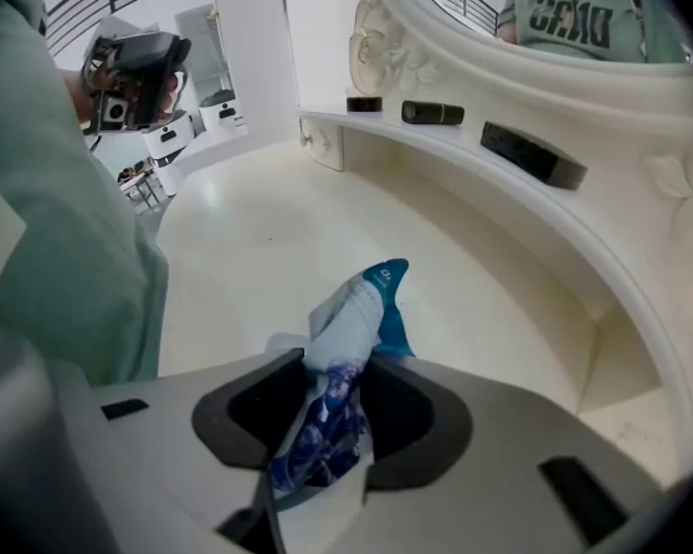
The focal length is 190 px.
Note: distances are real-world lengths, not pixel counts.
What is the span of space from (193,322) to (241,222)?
132mm

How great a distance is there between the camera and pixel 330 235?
0.18 metres

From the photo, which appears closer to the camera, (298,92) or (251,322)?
(251,322)

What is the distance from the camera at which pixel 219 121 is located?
1.26 m

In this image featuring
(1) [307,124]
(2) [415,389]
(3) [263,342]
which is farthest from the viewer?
(1) [307,124]

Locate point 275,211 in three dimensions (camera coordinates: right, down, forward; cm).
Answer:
(-8.9, -8.1, 21.4)

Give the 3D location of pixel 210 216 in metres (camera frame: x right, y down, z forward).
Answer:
(-0.191, -0.083, 0.216)

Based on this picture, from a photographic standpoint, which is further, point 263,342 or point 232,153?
point 232,153

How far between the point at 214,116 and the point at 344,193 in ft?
7.21

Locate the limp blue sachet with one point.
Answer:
(364, 302)

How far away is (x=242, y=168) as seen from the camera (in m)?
0.32

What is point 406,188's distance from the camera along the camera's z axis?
24.0 cm

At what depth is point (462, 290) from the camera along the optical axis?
0.14m

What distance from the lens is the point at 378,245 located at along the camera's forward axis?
0.575 feet

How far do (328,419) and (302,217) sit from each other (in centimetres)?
19.0

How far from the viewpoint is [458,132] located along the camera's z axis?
13.3 cm

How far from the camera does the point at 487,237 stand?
17.9 cm

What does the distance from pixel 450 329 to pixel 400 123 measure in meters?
0.18
